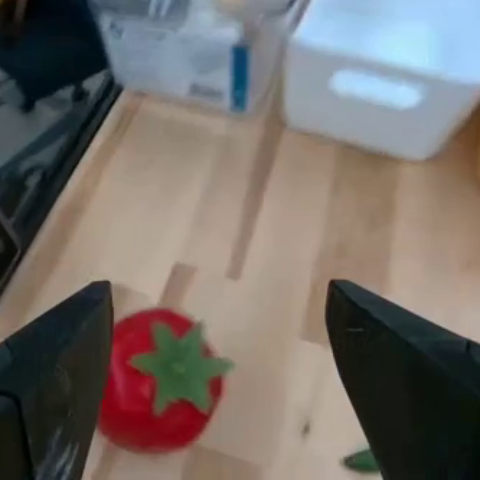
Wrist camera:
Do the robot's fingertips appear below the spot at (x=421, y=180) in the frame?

Yes.

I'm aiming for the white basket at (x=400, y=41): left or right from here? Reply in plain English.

With the gripper as reference, the white basket at (x=400, y=41) sits to the right.

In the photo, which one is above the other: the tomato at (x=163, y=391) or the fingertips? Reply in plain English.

In the photo, the fingertips are above the tomato at (x=163, y=391).

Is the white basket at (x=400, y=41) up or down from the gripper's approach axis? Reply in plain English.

In the end effector's frame, the vertical direction toward the white basket at (x=400, y=41) is up.

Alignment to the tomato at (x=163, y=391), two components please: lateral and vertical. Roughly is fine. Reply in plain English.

Getting the TCP in line with the tomato at (x=163, y=391) takes 2 centimeters left and 8 centimeters down.

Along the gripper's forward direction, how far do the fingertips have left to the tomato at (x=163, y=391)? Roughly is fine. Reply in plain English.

Counting only the direction the gripper points, the tomato at (x=163, y=391) is ahead of the jaw tips by 7 centimeters.

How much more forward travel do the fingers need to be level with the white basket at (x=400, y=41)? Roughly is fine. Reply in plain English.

Along where the gripper points, the separation between its tips and the white basket at (x=400, y=41) is 37 centimeters.

